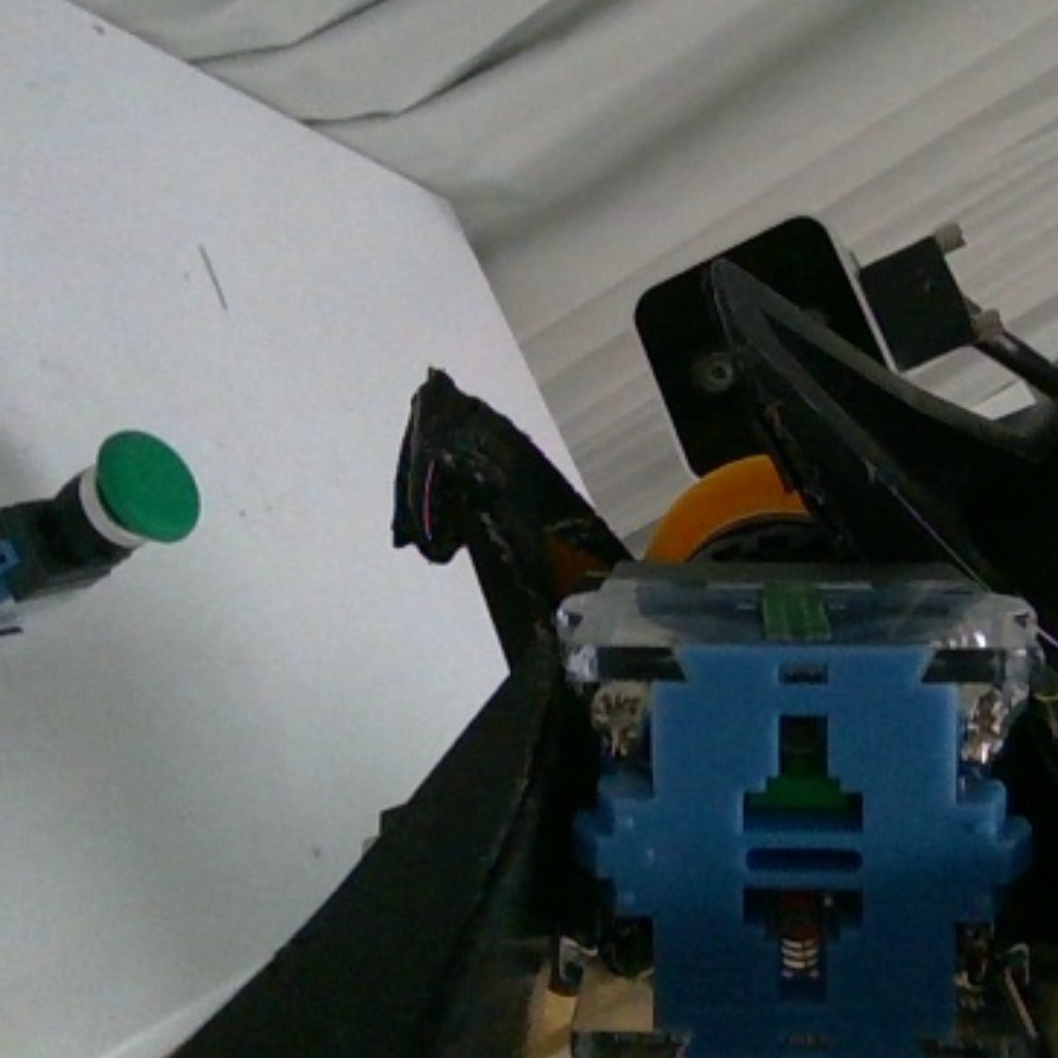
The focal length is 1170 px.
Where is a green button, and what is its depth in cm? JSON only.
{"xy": [144, 479], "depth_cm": 35.4}
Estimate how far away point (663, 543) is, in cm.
15.5
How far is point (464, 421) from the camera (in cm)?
15.4
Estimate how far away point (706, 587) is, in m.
0.093
